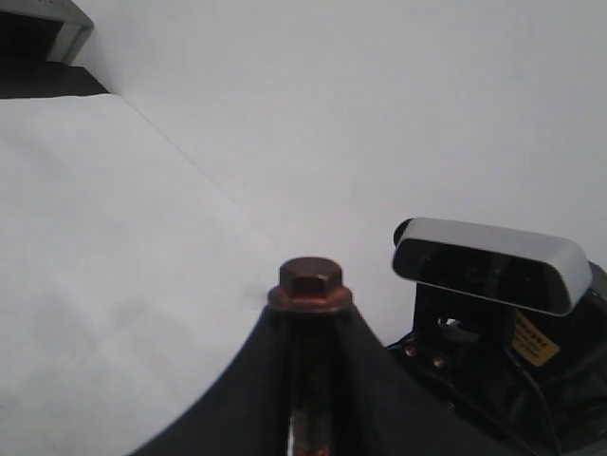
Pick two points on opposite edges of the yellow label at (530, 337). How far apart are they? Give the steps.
True size ≈ 1.3 cm
Opposite edges: (518, 351), (538, 330)
Size in pixels = √((538 − 518)² + (351 − 330)²) = 29 px
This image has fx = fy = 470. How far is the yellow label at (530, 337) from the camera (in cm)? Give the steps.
Depth = focal length × true size / size in pixels = 470 × 1.3 / 29 = 21.1 cm
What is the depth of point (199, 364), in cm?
46.8
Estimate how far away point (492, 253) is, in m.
0.19
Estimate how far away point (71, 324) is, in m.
0.40
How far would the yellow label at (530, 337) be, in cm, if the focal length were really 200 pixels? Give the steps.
Depth = focal length × true size / size in pixels = 200 × 1.3 / 29 = 9.0 cm
